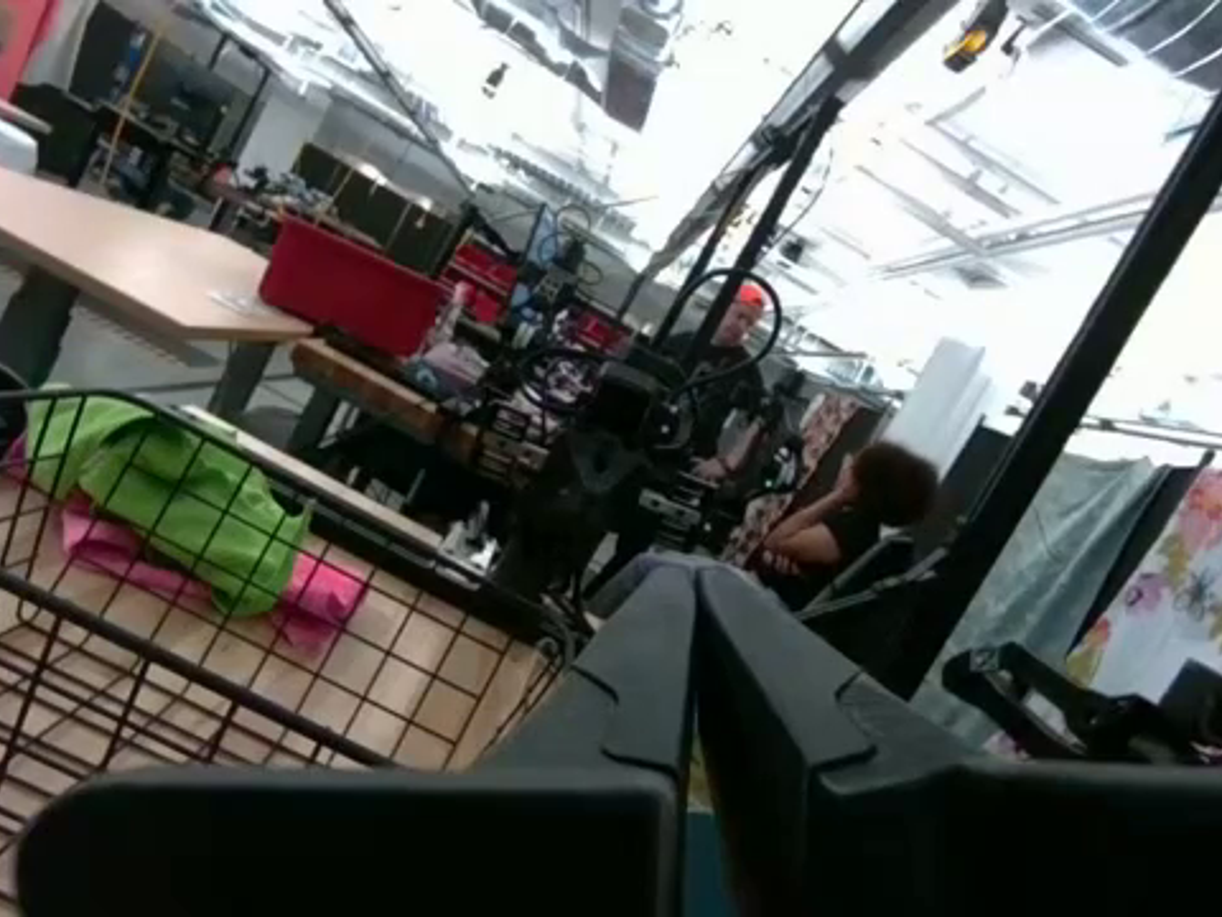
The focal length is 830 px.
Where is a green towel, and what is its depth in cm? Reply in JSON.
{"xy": [156, 472], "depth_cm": 54.9}
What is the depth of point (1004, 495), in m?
0.743
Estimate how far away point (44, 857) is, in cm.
3.5
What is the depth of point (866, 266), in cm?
444.7
